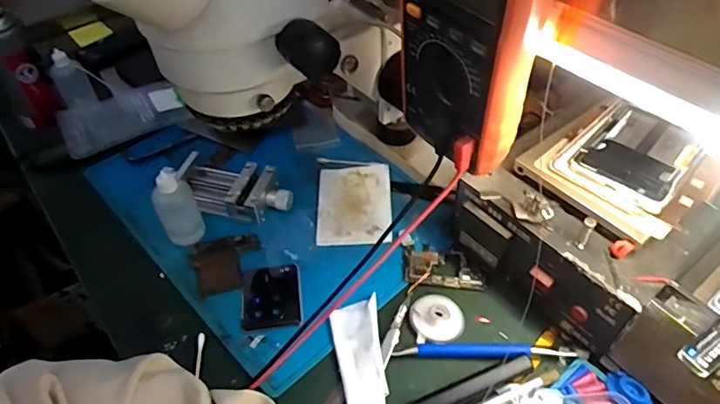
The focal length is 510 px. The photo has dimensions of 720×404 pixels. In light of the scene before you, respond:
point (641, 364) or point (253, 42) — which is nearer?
point (253, 42)

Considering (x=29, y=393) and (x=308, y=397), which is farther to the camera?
(x=308, y=397)

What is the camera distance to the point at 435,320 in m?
0.424

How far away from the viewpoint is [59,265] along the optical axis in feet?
3.507

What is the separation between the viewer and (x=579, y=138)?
413mm

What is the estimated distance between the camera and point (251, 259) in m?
0.472

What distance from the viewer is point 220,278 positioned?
0.456 m

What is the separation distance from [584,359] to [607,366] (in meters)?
0.017

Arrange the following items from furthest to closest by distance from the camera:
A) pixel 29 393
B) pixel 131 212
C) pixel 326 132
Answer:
1. pixel 326 132
2. pixel 131 212
3. pixel 29 393

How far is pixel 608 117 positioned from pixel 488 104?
0.183m

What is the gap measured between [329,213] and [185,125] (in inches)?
8.72

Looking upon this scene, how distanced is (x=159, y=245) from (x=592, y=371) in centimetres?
40.2

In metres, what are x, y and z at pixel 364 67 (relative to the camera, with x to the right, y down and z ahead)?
(0.004, -0.114, 0.429)

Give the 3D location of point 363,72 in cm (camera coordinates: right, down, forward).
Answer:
(0.3, -11.0, 43.2)

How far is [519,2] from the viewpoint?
0.249m

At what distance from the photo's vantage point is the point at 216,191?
0.505m

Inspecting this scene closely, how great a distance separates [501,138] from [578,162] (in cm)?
9.8

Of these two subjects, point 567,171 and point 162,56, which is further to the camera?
point 567,171

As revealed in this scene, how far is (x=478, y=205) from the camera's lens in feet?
1.381

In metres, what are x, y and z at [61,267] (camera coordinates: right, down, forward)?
(-0.633, 0.140, 1.076)

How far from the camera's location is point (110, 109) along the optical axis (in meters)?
0.592

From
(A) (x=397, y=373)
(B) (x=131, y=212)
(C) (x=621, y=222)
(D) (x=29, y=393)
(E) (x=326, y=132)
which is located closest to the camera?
(D) (x=29, y=393)

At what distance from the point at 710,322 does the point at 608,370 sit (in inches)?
3.56
